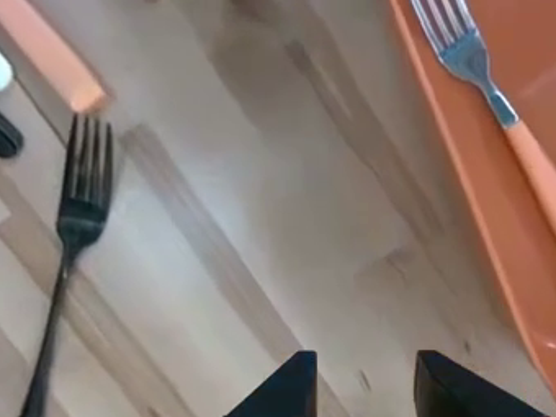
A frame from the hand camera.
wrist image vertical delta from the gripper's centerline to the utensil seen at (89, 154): Up: 2.4 cm
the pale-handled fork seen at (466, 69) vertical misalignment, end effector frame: Up: 6.5 cm
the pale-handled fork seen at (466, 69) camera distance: 27.0 cm
